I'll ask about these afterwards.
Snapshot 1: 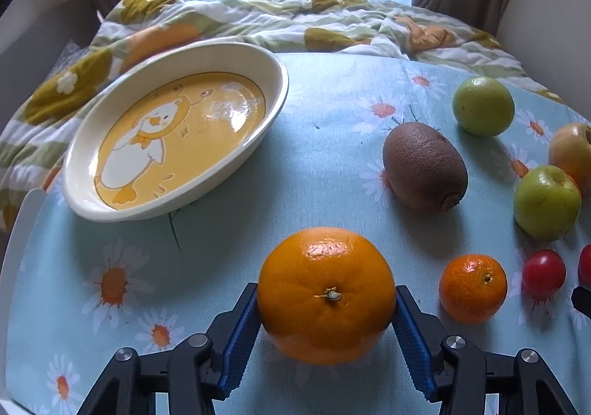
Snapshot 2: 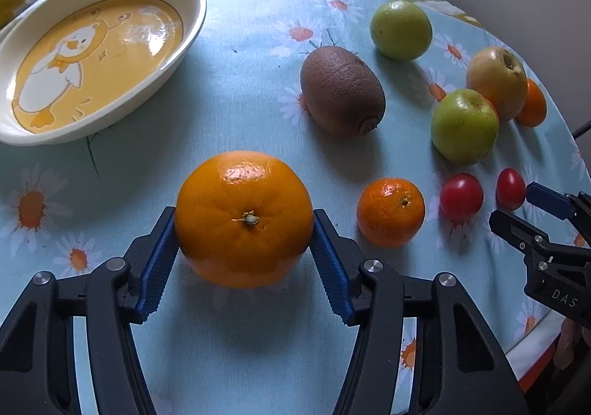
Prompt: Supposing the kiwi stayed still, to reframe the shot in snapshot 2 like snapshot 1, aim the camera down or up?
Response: Up

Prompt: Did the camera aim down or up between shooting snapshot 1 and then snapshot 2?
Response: Down

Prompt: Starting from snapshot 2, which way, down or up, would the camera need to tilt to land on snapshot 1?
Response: Up

